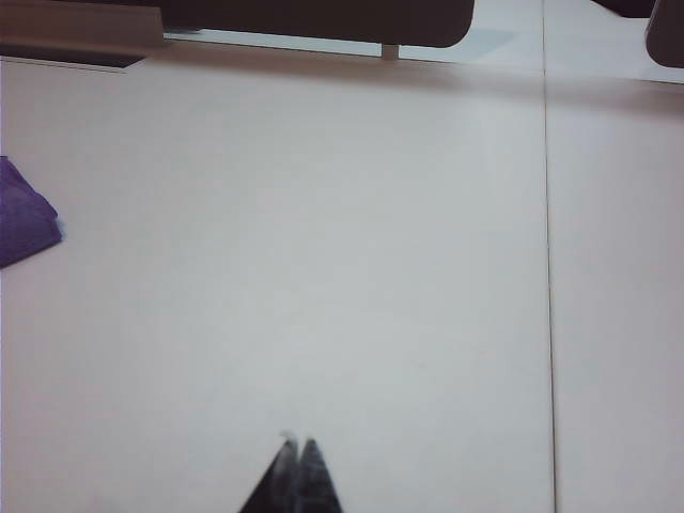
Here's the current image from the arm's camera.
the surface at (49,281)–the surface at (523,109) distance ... 18.1 inches.
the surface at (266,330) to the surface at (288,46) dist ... 21.7 inches.
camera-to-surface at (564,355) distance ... 10.0 inches.
